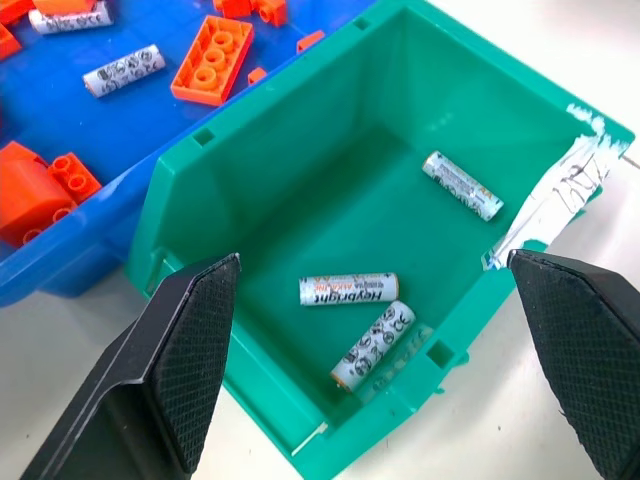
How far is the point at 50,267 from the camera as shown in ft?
0.482

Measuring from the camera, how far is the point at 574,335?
0.248 feet

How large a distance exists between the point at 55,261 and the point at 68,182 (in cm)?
8.7

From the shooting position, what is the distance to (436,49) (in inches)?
7.93

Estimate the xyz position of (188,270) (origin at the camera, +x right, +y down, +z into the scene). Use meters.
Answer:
(-0.027, 0.006, 0.083)

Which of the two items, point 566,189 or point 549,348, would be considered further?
point 566,189

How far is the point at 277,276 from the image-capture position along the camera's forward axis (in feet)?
0.718

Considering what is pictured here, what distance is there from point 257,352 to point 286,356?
2.03 inches

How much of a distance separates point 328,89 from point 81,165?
0.145m

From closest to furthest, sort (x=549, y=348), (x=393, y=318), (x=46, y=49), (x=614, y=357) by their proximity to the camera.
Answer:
(x=614, y=357) < (x=549, y=348) < (x=393, y=318) < (x=46, y=49)

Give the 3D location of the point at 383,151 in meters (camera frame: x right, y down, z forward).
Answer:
(0.045, -0.058, 0.260)

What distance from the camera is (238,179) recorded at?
179 mm

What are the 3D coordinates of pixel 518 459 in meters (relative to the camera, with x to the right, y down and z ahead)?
(0.098, 0.106, 0.188)

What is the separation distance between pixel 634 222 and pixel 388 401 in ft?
0.722

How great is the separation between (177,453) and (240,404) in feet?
0.293

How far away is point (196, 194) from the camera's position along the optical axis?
0.528 feet

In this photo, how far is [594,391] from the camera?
0.231 ft

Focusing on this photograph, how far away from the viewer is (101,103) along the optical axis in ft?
0.823

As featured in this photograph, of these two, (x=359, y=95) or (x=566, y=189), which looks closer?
(x=566, y=189)

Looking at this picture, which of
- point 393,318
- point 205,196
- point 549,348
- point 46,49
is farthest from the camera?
point 46,49

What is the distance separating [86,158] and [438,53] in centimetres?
20.7

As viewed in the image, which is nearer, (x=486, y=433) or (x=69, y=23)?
(x=486, y=433)

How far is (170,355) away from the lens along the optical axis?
62mm
